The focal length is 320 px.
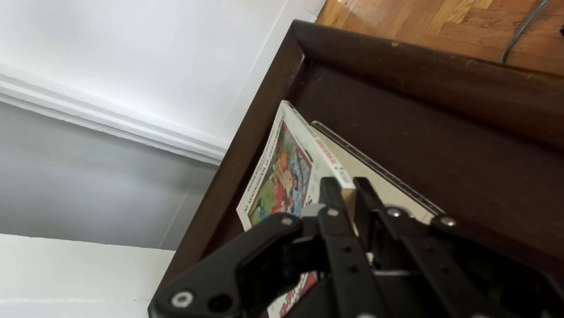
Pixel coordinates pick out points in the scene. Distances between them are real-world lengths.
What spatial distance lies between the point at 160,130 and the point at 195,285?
130.2 centimetres

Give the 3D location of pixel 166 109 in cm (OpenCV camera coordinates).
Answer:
(-48.0, -20.6, 131.0)

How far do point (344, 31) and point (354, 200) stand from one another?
0.20 meters

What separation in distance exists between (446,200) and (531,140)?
60 mm

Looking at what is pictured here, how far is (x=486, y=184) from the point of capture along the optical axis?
0.670 ft

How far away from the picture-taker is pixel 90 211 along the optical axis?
1.43m

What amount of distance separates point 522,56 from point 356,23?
68.3 cm

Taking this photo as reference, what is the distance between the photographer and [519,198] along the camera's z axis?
0.19 metres

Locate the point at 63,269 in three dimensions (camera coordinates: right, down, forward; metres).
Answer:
(-0.318, 0.157, 0.464)

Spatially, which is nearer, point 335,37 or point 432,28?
point 335,37

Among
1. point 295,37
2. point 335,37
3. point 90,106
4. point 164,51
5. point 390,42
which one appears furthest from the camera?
point 164,51

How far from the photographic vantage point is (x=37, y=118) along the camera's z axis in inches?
44.74

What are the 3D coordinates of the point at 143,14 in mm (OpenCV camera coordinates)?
(-502, -515, 1148)

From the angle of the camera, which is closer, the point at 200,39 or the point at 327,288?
the point at 327,288

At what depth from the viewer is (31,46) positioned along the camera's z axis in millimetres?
1029

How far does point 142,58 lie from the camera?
3.924 ft

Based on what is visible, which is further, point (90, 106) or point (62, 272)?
point (90, 106)

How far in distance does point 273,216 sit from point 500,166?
159 millimetres

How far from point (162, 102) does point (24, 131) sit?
0.47m

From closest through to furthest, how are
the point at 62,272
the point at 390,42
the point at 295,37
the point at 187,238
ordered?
the point at 390,42 < the point at 295,37 < the point at 187,238 < the point at 62,272

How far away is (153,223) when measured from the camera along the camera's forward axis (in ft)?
5.43

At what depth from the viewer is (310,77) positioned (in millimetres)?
365

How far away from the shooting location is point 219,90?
4.677 feet
